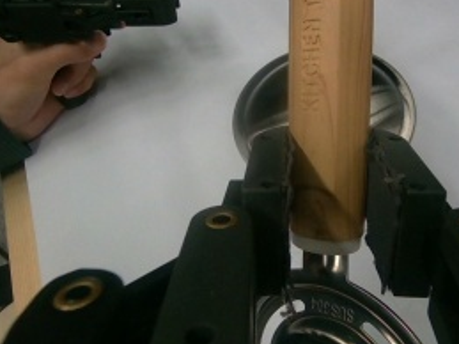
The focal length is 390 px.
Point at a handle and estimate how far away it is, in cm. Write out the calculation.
Location: (330, 82)
Endpoints: (287, 93), (371, 93)
Span in the image = 371 - 287 = 84 px
Real span ~ 2.2 cm
Depth = focal length * real span / span in the image = 390 * 2.2 / 84 = 10.2 cm
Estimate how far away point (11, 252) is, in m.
0.301
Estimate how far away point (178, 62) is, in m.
0.378
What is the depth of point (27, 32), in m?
0.281
